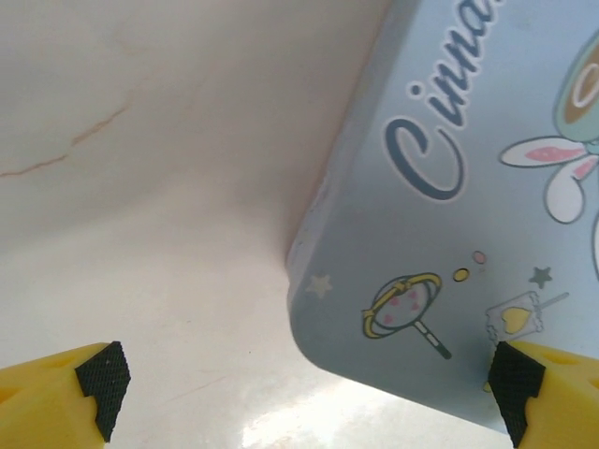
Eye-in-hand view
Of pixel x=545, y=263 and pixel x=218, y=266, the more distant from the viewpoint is pixel x=218, y=266.
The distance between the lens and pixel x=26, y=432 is 6.3 centimeters.
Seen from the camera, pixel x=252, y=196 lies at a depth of 15.7 centimeters.
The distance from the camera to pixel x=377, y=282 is 10.2 centimeters.
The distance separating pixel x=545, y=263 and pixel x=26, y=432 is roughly 13.4 centimeters.
